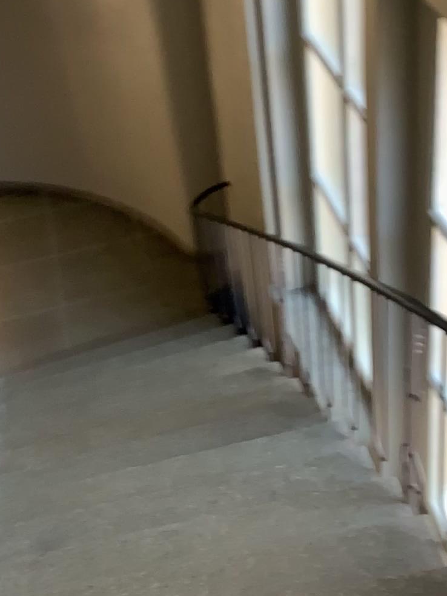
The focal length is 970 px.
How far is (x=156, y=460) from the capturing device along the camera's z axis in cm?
434

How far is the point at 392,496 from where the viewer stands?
11.8ft

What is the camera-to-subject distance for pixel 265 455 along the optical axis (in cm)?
421

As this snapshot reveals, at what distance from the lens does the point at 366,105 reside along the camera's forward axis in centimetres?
345

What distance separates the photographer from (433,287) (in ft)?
12.0

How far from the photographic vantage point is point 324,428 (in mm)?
4392

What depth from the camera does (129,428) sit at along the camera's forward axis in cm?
481
